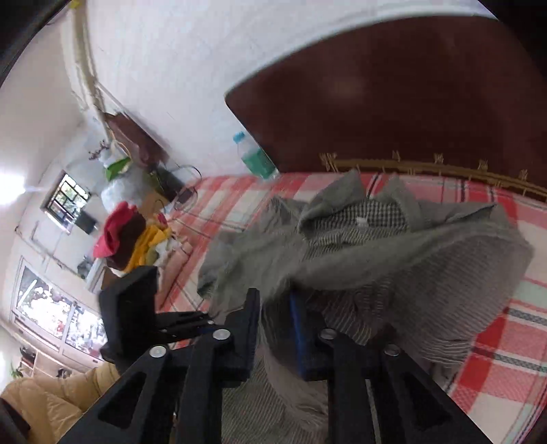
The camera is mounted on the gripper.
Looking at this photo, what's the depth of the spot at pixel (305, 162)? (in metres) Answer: about 0.451 m
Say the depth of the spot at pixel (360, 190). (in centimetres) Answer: about 27.5 cm
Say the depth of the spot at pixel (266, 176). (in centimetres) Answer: about 54.2 cm
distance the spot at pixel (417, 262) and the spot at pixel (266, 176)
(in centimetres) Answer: about 44.4 cm
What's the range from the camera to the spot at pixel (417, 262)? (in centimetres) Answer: about 17.1 cm
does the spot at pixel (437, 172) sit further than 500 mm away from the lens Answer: no
